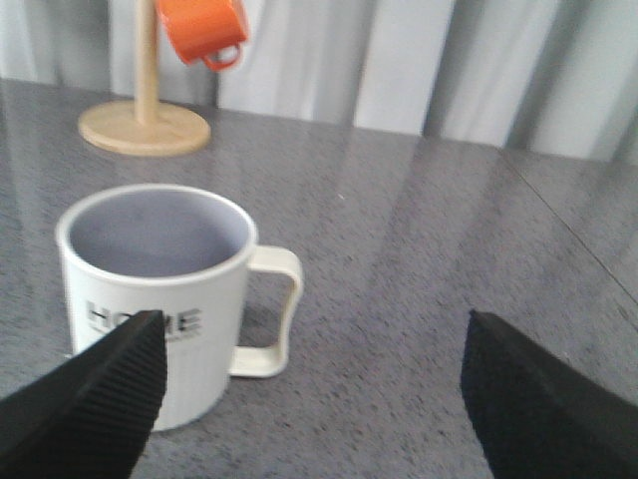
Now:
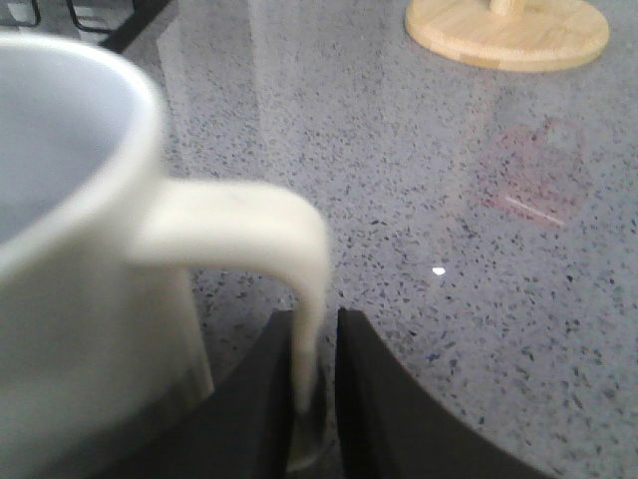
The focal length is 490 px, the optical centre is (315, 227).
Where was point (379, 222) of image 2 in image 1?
out of view
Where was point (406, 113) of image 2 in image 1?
[43, 172]
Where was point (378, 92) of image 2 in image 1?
[34, 160]
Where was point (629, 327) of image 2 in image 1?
hidden
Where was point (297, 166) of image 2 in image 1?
out of view
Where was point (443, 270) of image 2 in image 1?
out of view
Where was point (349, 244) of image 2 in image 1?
out of view
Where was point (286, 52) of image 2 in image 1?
out of view
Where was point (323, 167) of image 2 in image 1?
out of view
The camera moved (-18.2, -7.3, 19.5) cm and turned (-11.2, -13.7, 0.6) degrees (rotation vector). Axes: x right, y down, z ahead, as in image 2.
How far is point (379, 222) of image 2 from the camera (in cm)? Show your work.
Match in image 1: out of view, so can't triangulate
Depth ≈ 20.3 cm
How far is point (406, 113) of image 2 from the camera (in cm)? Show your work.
Match in image 1: (43, 172)
Lens distortion: small
Corrected for the turn = (43, 172) rotated by (11.2, 13.7, -0.6) degrees = (173, 84)
Parallax in x = 173 - 406 = -233 px
Pixels from centre = 173 - 315 = -142 px
Depth = (focal length · move right - pixels from centre · move ahead) / parallax = (490 · (-18.2) - (-142) · 19.5) / (-233) = (-8918 - (-2769)) / (-233) = -6149 / (-233) = 26.4 cm
